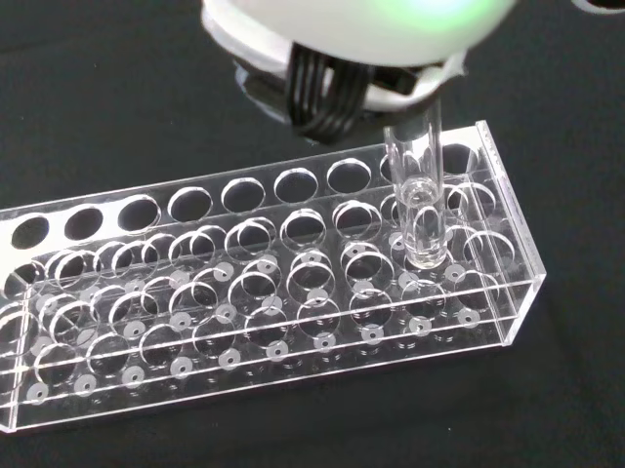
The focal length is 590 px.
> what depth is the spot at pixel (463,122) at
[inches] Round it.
14
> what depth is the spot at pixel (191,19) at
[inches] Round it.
17
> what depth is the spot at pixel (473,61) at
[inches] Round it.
15
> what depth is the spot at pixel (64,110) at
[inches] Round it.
16
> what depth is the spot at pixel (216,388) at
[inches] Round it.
11
